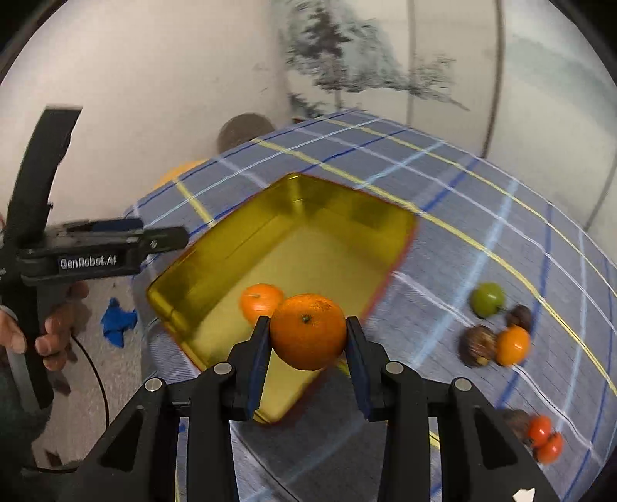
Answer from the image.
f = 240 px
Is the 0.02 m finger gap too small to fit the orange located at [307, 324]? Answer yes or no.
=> Yes.
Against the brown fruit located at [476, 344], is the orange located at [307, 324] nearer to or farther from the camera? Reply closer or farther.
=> Closer.
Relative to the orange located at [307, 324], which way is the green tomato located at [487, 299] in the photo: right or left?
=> Right.
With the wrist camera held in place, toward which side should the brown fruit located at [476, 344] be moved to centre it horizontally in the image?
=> Left.
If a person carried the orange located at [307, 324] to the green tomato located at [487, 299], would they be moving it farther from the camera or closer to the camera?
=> Farther.
